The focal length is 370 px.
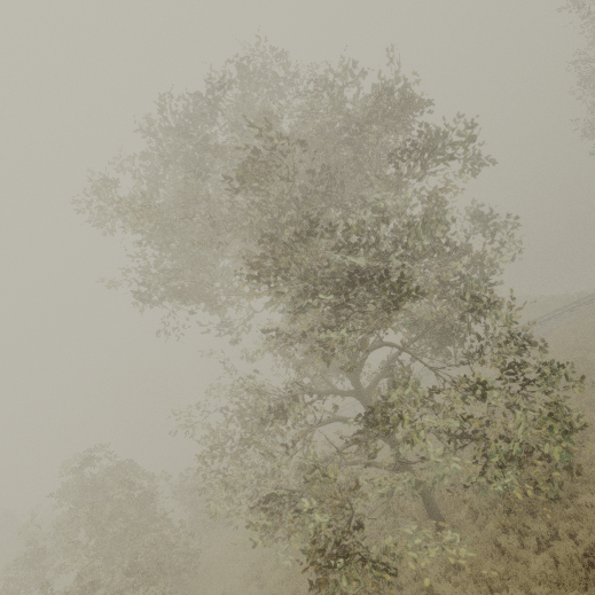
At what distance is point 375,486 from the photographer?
35.7ft

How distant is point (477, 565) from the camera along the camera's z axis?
10.3 m

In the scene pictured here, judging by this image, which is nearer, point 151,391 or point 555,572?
point 555,572

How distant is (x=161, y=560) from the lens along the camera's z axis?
16.3 metres

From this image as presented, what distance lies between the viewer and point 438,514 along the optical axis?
1257 cm

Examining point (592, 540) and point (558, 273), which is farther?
point (558, 273)

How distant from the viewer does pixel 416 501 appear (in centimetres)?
1475

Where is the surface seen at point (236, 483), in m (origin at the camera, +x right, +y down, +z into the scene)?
(-1.84, 5.76, 12.08)

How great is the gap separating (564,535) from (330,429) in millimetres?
21234

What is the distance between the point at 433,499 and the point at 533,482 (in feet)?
14.9

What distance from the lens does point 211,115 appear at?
963 centimetres

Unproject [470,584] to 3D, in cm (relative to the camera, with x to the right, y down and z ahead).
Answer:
(473, 770, 1008)

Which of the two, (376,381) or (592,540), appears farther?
(376,381)

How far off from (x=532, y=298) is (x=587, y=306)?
14.6 m

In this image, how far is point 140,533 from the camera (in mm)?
16399

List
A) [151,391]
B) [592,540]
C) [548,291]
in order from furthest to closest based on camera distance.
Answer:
1. [151,391]
2. [548,291]
3. [592,540]

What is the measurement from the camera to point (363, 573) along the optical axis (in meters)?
7.92

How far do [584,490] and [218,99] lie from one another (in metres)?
15.1

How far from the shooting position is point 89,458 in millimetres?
16535

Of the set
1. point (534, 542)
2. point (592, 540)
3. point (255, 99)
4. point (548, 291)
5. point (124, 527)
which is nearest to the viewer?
point (592, 540)
